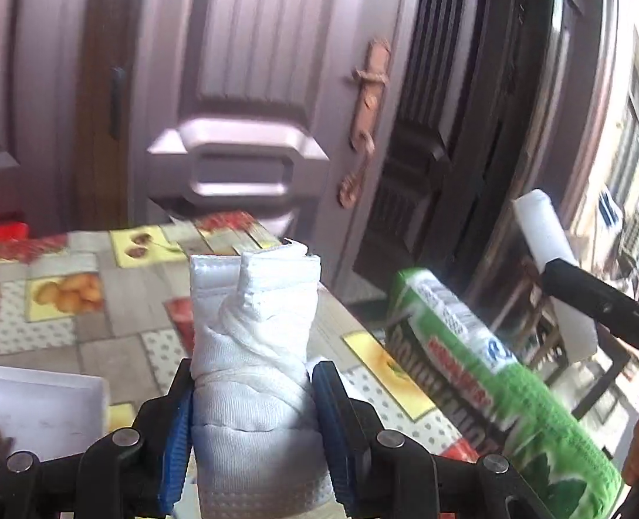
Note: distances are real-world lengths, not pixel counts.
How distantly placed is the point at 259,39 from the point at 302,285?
2.878 feet

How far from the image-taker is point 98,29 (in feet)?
1.57

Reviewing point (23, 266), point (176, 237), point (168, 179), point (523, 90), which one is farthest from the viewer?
point (523, 90)

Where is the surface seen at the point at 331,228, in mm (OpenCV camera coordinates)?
(40, -104, 1208)

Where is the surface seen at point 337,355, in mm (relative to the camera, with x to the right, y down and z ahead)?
(27, 128, 477)

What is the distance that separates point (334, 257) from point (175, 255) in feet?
2.47

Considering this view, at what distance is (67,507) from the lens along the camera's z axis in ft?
0.16

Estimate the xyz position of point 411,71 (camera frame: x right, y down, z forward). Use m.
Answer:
(0.527, -0.995, 1.708)

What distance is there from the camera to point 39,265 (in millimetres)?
459

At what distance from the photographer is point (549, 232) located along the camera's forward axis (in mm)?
159

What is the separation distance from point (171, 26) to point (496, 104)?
1.45m

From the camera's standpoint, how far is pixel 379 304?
203.4 cm

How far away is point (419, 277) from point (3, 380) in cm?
76.8

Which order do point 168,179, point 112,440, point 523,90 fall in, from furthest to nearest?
point 523,90 → point 168,179 → point 112,440

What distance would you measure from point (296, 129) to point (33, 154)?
0.69m

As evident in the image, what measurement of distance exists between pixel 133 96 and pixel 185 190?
0.33m

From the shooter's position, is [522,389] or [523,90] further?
[523,90]

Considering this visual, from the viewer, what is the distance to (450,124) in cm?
165.8

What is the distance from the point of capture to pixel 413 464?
6.9 cm

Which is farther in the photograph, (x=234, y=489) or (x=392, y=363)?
(x=392, y=363)

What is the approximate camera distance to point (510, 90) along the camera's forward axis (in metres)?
1.45

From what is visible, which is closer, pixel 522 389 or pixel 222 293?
pixel 222 293

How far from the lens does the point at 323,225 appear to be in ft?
3.90
